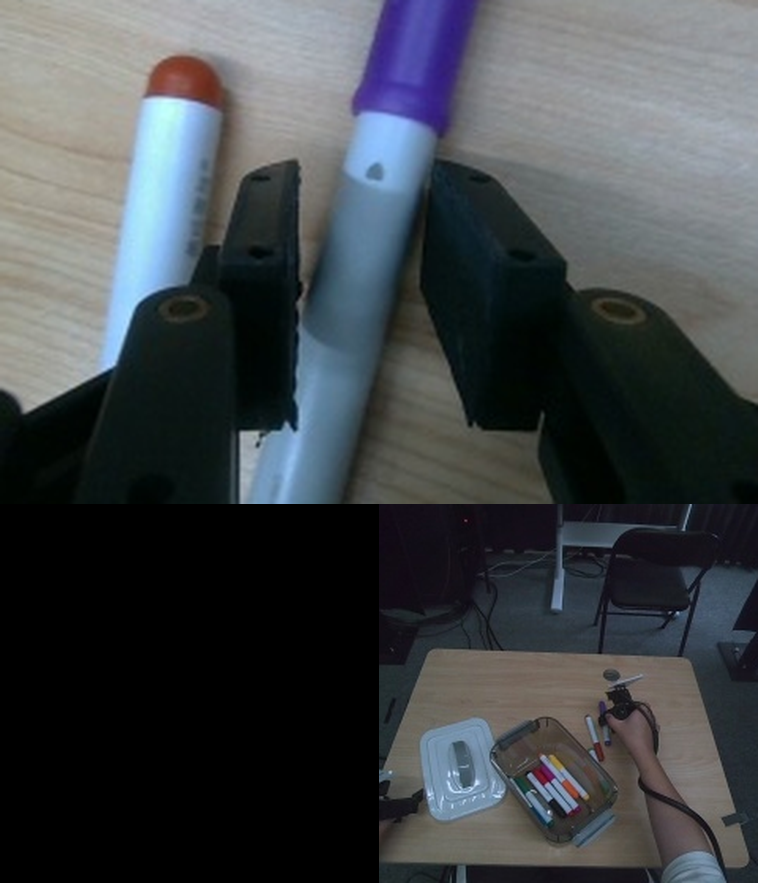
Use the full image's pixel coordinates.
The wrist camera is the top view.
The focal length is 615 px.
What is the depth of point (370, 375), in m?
0.106
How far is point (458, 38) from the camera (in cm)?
10.8
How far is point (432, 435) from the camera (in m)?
0.108
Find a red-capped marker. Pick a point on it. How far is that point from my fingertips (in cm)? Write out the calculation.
Where the fingertips would meet: pixel (352, 223), depth ≈ 11.2 cm
Red-capped marker: pixel (173, 181), depth ≈ 11.0 cm
Ahead = object depth - fingertip depth = 11.0 - 11.2 = -0.2 cm
Right of the fingertips ≈ -3.2 cm
Down from the fingertips ≈ -0.8 cm
Total distance = √(ahead² + right² + down²) = √((-0.2)² + (-3.2)² + (-0.8)²) = 3.3 cm
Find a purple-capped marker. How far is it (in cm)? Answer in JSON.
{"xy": [385, 190], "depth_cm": 9.4}
